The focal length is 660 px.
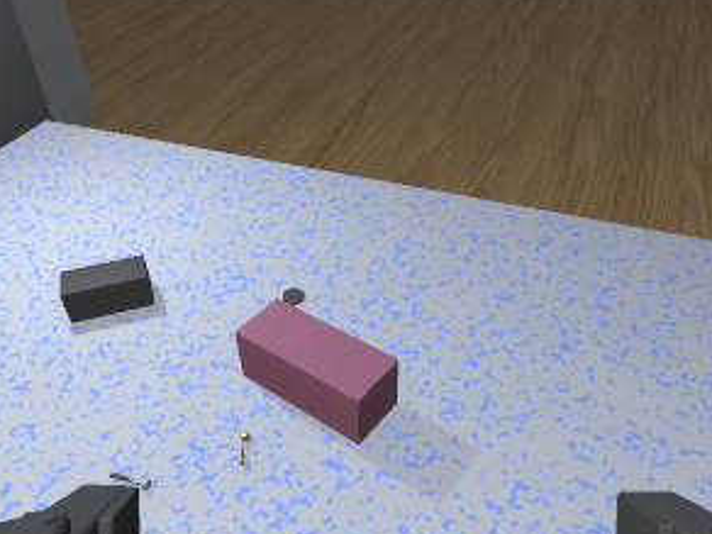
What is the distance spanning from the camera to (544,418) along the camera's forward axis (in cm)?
49.5

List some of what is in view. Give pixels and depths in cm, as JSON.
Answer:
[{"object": "block", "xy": [318, 369], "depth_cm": 47.0}]

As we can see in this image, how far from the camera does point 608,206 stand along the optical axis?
2.057 metres

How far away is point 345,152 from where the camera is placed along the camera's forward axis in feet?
7.744

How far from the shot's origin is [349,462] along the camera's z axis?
464mm
